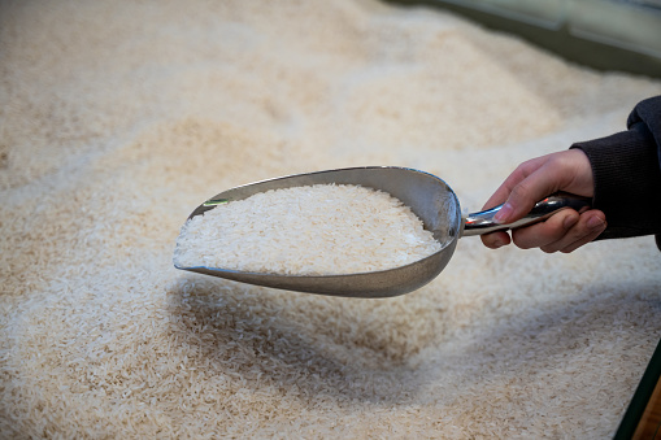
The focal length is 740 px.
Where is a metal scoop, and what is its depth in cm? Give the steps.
Location: (413, 197)
Edge pixels: (179, 268), (588, 205)
Apparent size = sqrt((588 - 179)^2 + (268 - 205)^2) = 414 px
Physical size ≈ 31.6 cm
Distance = focal length * physical size / apparent size = 740 * 31.6 / 414 = 56.5 cm
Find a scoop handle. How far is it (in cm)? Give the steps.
Location: (531, 217)
Edge pixels: (462, 229), (590, 199)
Apparent size = sqrt((590 - 462)^2 + (229 - 199)^2) = 131 px
Physical size ≈ 9.8 cm
Distance = focal length * physical size / apparent size = 740 * 9.8 / 131 = 55.4 cm
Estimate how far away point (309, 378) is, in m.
0.563
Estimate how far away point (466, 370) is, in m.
0.586
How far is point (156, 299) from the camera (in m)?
0.565
